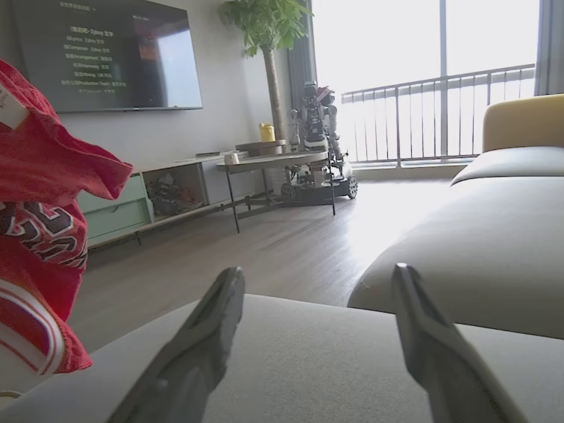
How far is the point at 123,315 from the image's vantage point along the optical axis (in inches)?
58.97

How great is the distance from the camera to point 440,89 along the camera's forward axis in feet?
10.15

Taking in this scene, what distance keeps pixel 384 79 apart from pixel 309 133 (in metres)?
1.07

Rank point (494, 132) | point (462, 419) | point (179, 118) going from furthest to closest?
point (179, 118) → point (494, 132) → point (462, 419)

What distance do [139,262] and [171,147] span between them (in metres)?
0.93

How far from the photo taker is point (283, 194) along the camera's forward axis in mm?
3052

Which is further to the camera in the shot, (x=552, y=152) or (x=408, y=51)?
(x=408, y=51)

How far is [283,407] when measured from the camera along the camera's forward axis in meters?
0.33

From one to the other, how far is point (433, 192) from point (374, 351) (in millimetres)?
2567

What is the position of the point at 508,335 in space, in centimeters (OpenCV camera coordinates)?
(25.1, 13.8, 39.0)

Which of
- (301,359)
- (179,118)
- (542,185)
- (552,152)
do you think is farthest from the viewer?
(179,118)

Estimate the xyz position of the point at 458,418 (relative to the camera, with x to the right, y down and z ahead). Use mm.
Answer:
(31, 36, 62)

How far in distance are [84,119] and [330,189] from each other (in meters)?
1.66

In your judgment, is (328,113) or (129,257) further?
(328,113)

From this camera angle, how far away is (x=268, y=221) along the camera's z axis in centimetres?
258.4

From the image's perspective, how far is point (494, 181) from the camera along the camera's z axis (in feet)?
4.22

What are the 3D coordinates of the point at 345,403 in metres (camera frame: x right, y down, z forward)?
(0.056, 0.169, 0.321)

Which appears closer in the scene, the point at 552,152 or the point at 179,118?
the point at 552,152

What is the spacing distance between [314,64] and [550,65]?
196.1cm

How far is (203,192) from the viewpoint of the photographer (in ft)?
8.62

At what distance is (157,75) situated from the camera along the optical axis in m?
2.45

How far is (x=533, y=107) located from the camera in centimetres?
206.4

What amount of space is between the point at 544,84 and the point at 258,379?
3.13m
